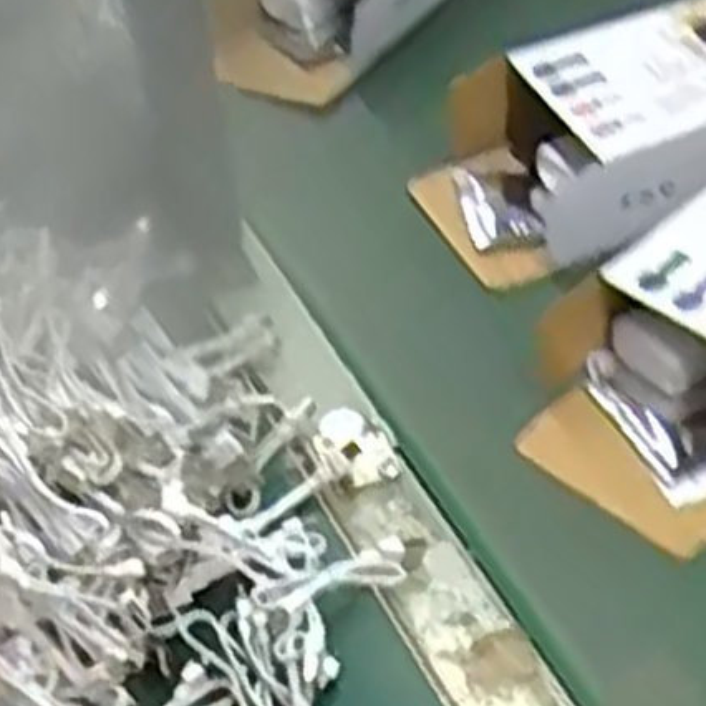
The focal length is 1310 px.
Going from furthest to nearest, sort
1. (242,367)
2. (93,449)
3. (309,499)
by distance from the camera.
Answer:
(242,367) > (309,499) > (93,449)

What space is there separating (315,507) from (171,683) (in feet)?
0.318

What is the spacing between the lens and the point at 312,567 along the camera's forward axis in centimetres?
50.0

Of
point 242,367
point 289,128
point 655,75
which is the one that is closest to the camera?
point 242,367

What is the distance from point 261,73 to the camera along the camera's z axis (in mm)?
814

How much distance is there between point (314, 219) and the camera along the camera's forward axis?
0.759 m

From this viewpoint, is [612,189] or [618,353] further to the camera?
[612,189]

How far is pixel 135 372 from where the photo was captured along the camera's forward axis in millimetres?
504

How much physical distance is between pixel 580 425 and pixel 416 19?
1.078ft

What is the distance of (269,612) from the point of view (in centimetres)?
47.9

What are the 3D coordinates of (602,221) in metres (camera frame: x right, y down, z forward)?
(0.124, -0.065, 0.649)

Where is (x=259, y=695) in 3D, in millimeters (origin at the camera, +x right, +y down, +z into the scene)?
(-34, 125, 470)

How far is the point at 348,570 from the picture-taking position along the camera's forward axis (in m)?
0.498

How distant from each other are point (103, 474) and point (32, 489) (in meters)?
0.031

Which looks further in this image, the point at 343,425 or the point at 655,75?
the point at 655,75

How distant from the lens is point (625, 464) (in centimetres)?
55.6

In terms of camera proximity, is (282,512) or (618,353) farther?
(618,353)

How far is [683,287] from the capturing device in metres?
0.555

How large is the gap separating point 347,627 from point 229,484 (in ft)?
0.263

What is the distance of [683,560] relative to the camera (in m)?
0.534

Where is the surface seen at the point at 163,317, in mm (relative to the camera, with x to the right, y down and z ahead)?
(-88, -16, 613)

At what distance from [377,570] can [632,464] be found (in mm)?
128

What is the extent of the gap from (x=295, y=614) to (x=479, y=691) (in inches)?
2.96
